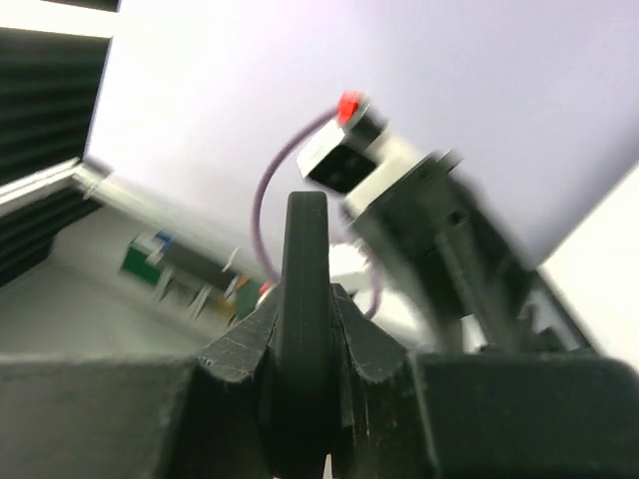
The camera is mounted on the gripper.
**How far does point column 122, row 37 lie from the point of view of this shot? No need to be exact.**
28 in.

**Guess how far point column 168, row 147 is from the lens. No need to be exact.**
Estimated at 31 in.

**What distance is point column 39, row 47 from the camera at? No need to be exact.**
It's 89 in away.

**Checking: how far is point column 598, row 340 from my camera right now? No need to be exact.**
I'd estimate 22 in.

**What depth would a depth sensor at the camera report for point column 270, row 215? No need to be exact.**
That's 32 in.

**Depth of point column 290, row 125 from the viewer? No need to be exact.**
Estimated at 29 in.

